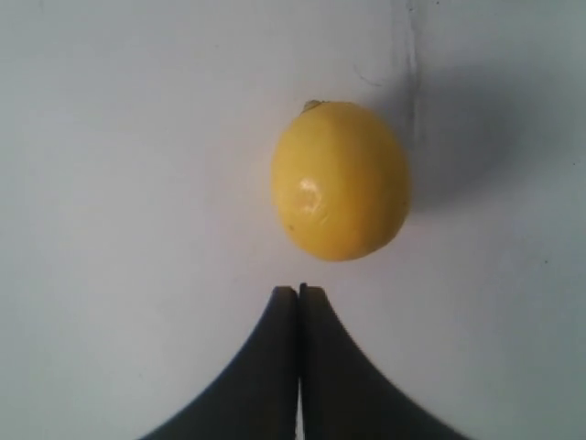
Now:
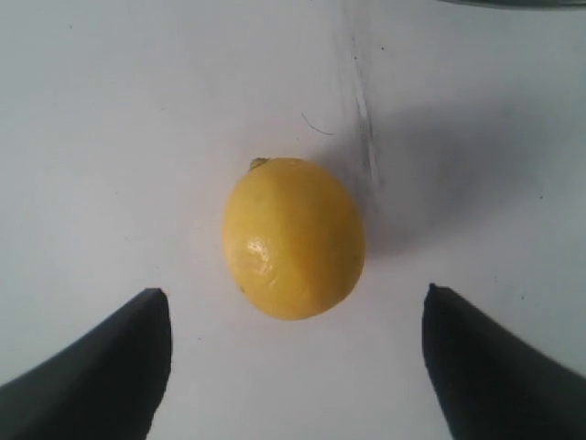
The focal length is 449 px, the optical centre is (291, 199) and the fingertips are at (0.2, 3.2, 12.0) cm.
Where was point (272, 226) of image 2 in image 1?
[327, 165]
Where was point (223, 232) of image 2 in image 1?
[275, 171]
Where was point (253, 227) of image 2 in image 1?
[308, 166]
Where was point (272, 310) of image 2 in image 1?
[319, 248]
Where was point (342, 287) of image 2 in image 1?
[389, 231]
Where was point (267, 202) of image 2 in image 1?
[323, 142]
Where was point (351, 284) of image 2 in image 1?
[395, 229]
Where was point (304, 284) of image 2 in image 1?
[354, 224]
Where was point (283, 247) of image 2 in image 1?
[337, 186]
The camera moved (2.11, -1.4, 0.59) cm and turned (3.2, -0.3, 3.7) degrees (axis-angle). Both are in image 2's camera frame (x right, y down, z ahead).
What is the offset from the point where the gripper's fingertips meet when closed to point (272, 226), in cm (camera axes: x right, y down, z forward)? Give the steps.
In image 1: (327, 165)
Lens distortion: small
Without the rotation = (327, 165) rotated by (-3.2, 0.3, -3.7) degrees = (328, 188)
Parallax in x = 328 − 272 = 56 px
Pixels from centre = 328 − 291 = 37 px
Depth = (focal length × move right − pixels from centre × move ahead) / parallax = (449 × 2.11 − 37 × 0.59) / 56 = (947.39 − 21.83) / 56 = 925.56 / 56 = 16.5 cm
Right of the camera = (x − centre x) × depth / focal length = (272 − 291) × 16.5 / 449 = -0.7 cm
Down from the camera = (y − centre y) × depth / focal length = (226 − 199) × 16.5 / 449 = 1.0 cm
Offset = (right, down, depth) − fingertips = (-0.7, 1.0, 16.5) − (0.2, 3.2, 12.0) = (-0.9, -2.2, 4.5) cm
Between the fingers? no
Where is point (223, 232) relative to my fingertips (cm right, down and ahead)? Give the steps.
In image 1: (275, 171)
Lens distortion: small
Without the rotation = (275, 171) rotated by (-3.2, 0.3, -3.7) degrees = (276, 197)
Parallax in x = 276 − 223 = 53 px
Pixels from centre = 276 − 291 = -15 px
Depth = (focal length × move right − pixels from centre × move ahead) / parallax = (449 × 2.11 − (-15) × 0.59) / 53 = (947.39 − (-8.85)) / 53 = 956.24 / 53 = 18.0 cm
Right of the camera = (x − centre x) × depth / focal length = (223 − 291) × 18.0 / 449 = -2.7 cm
Down from the camera = (y − centre y) × depth / focal length = (232 − 199) × 18.0 / 449 = 1.3 cm
Offset = (right, down, depth) − fingertips = (-2.7, 1.3, 18.0) − (0.2, 3.2, 12.0) = (-2.9, -1.9, 6.0) cm
Between the fingers? no
